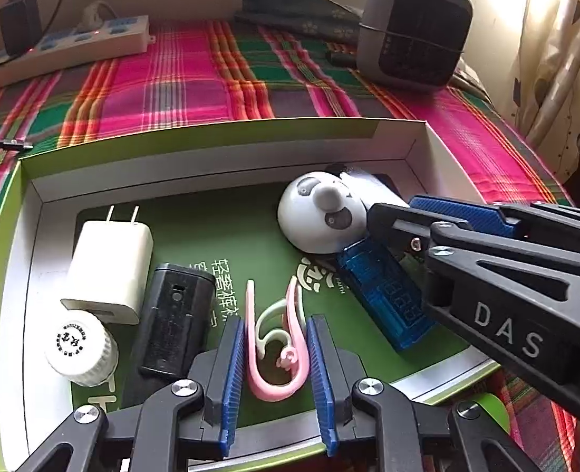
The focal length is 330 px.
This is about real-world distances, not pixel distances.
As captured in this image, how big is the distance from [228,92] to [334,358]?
8.34 inches

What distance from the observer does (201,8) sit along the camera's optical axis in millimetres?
345

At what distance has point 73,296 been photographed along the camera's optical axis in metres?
0.10

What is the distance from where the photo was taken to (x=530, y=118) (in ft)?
1.31

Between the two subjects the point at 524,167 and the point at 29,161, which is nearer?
the point at 29,161

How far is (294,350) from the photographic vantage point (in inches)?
4.34

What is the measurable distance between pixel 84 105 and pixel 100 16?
0.18 meters

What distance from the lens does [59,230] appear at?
0.454 feet

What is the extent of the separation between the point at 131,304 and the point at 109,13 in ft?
1.29

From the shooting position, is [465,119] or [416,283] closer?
[416,283]

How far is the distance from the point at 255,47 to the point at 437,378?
344mm

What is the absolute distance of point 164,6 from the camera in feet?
1.06

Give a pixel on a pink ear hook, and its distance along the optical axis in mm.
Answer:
(277, 392), 101 mm

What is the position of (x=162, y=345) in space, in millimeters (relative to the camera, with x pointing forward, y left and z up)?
(99, 42, -37)

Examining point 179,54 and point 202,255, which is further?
point 179,54

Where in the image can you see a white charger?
[113,266]

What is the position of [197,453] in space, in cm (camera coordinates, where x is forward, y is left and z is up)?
(6.4, 2.2, -5.3)

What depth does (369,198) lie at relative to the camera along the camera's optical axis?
0.16 meters

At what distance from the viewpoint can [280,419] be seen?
0.362 feet
